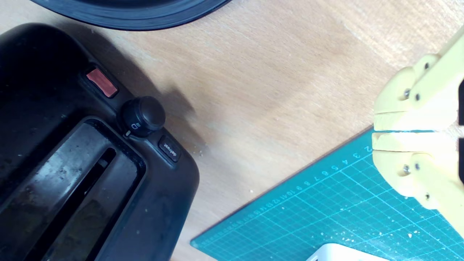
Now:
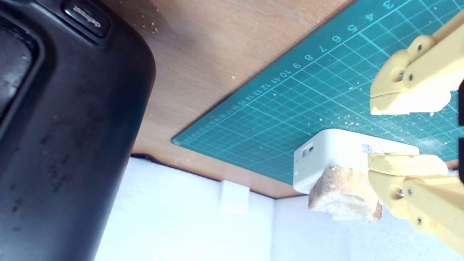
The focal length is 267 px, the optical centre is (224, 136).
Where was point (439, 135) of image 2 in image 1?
[423, 256]
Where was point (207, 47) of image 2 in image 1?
[235, 169]
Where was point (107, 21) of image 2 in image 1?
[179, 152]
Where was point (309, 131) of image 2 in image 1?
[313, 244]
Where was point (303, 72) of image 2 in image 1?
[304, 193]
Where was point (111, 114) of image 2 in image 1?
[173, 211]
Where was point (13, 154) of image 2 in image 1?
[122, 230]
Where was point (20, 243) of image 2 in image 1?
out of view
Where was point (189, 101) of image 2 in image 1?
[214, 207]
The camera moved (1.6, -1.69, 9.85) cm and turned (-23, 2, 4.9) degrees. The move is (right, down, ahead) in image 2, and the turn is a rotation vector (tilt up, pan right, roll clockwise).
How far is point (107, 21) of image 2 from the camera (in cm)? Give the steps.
Match in image 1: (179, 152)
Lens distortion: small
Without the rotation = (179, 152) rotated by (23, -2, -4.9) degrees = (163, 46)
Shift in x = 163 − 107 = 56 px
Pixels from centre = 163 − 224 = -61 px
Depth = (focal length × move right − pixels from centre × move ahead) ÷ shift = (267 × 1.6 − (-61) × 9.85) ÷ 56 = (427.2 − (-600.85)) ÷ 56 = 1028.05 ÷ 56 = 18.4 cm
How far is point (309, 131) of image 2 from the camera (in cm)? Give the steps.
Match in image 1: (313, 244)
Lens distortion: small
Without the rotation = (313, 244) rotated by (23, -2, -4.9) degrees = (301, 124)
Shift in x = 301 − 309 = -8 px, too small to triangulate
Depth ≈ 37.4 cm
